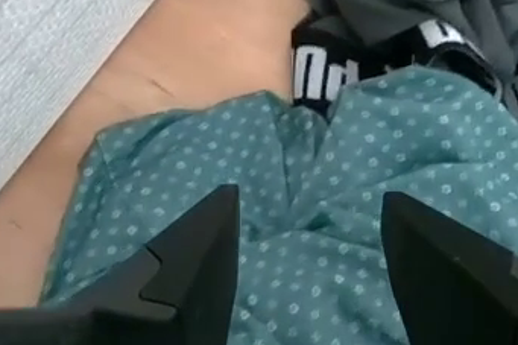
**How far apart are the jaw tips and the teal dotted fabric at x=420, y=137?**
Around 100 millimetres

